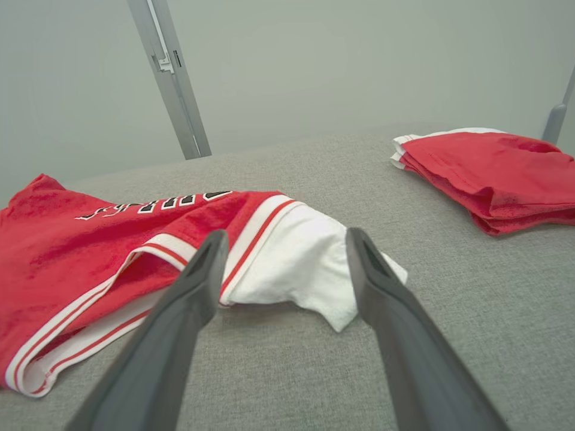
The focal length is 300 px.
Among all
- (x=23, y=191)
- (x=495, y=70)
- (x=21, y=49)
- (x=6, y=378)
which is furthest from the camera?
(x=495, y=70)

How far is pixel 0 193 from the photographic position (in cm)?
76.6

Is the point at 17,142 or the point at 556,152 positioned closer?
the point at 556,152

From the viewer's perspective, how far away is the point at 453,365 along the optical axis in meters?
0.06

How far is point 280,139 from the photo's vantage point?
31.27 inches

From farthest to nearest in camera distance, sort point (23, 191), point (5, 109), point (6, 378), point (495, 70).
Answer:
point (495, 70) > point (5, 109) > point (23, 191) > point (6, 378)

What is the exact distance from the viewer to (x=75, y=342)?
202 mm

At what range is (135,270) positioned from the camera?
8.46 inches

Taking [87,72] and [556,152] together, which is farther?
[87,72]

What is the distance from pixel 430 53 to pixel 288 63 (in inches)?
13.66

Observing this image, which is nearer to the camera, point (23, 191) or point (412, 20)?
point (23, 191)

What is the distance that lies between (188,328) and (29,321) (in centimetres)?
20.8

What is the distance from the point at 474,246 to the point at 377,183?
0.383 ft

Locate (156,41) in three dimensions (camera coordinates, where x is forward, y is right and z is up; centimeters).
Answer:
(63.2, -29.0, 38.7)

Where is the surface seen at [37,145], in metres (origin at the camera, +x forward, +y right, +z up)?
(0.719, -0.646, 0.180)

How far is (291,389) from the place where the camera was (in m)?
0.17

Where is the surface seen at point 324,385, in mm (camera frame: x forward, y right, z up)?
(173, 22, -99)

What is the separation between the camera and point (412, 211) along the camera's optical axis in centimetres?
28.1

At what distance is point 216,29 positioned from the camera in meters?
0.64

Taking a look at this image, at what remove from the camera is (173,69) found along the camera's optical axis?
67.1 centimetres

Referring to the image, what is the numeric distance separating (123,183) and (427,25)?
0.74m

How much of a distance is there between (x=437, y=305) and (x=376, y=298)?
0.15 meters

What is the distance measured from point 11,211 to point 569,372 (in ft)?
1.49
